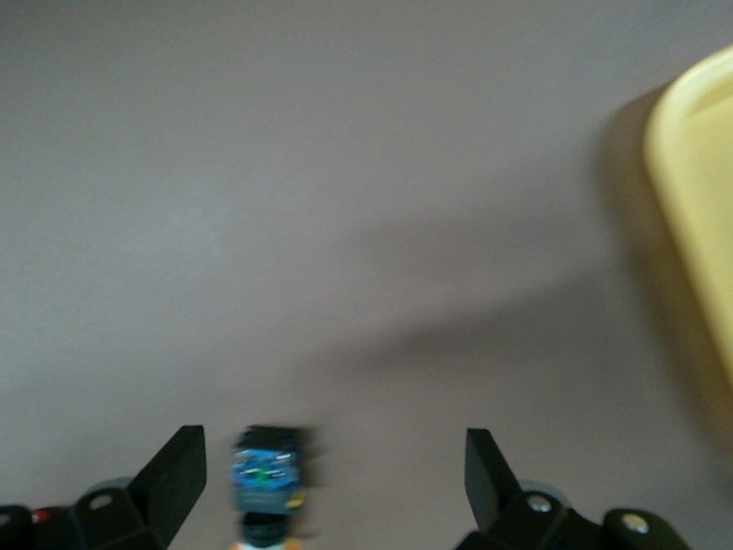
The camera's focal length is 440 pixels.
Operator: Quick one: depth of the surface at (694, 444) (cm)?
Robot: 26.2
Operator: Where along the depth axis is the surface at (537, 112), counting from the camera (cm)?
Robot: 24.0
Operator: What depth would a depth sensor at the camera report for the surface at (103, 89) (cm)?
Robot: 24.6
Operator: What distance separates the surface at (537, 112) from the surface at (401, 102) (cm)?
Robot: 7.4
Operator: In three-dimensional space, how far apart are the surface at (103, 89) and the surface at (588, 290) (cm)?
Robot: 29.6
